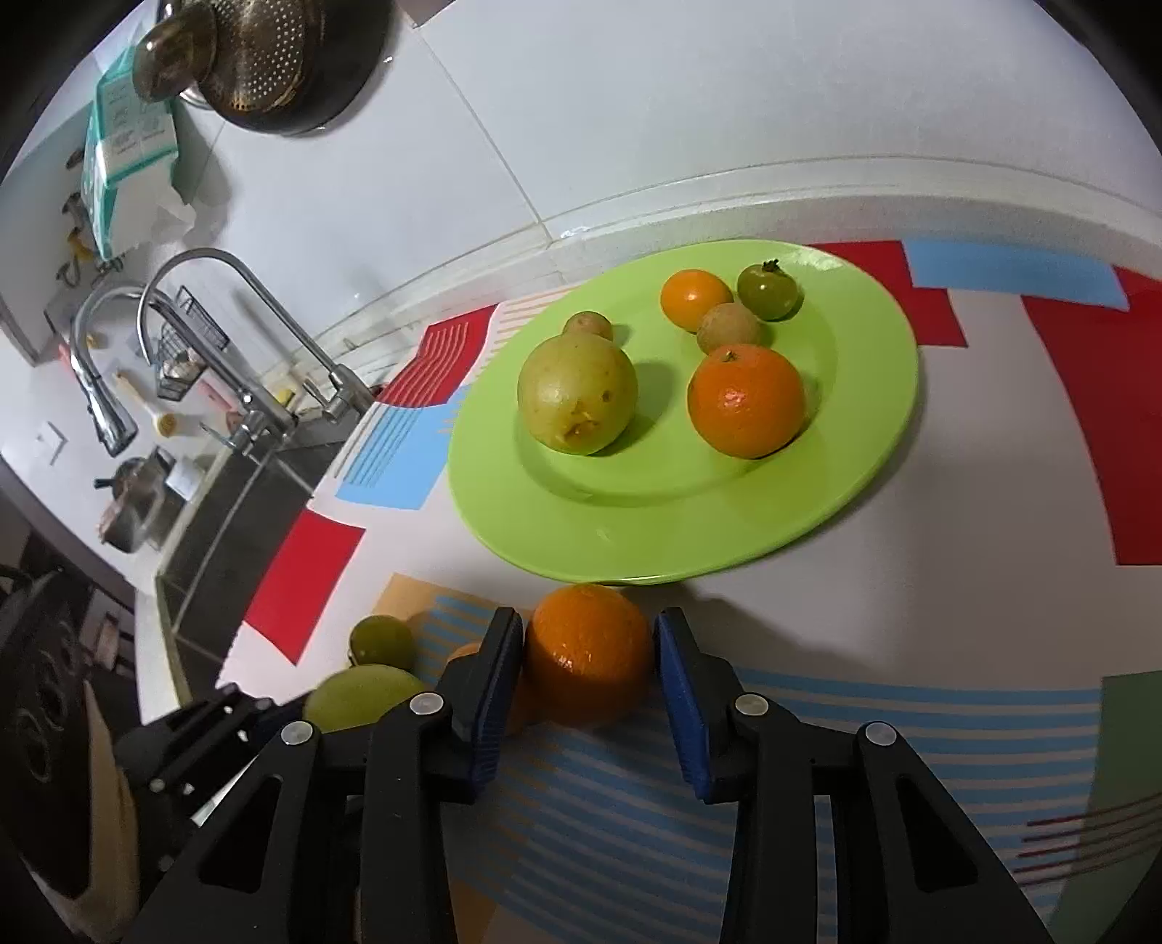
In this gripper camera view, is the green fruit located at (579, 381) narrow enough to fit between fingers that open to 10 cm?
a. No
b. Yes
b
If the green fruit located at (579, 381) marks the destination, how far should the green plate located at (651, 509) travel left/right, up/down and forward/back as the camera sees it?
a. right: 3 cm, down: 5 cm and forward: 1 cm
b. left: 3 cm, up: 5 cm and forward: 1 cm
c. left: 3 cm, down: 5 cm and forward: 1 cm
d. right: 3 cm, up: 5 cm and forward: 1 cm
b
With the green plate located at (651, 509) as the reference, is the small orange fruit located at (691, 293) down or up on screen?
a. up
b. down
a
